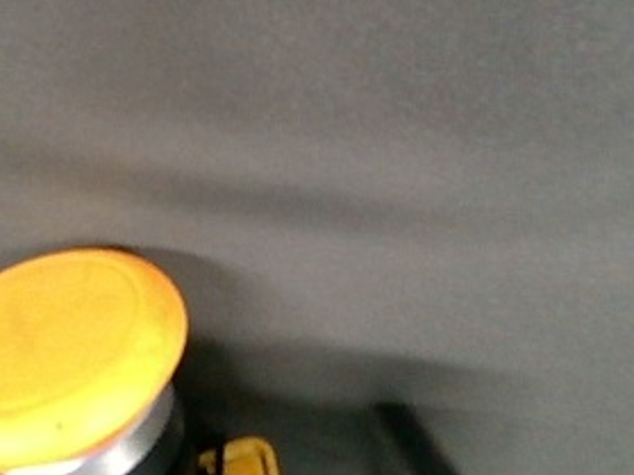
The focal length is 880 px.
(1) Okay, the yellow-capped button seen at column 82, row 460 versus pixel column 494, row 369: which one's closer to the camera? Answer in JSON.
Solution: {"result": "yellow-capped button seen at column 82, row 460"}
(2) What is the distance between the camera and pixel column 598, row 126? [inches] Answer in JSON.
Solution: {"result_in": 5.1}
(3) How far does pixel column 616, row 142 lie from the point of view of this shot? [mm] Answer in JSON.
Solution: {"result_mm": 130}
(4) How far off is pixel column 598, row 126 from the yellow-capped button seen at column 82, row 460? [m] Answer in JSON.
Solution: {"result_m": 0.085}
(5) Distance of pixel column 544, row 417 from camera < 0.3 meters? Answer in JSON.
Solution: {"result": true}
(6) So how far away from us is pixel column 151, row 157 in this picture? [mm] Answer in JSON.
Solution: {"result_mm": 128}
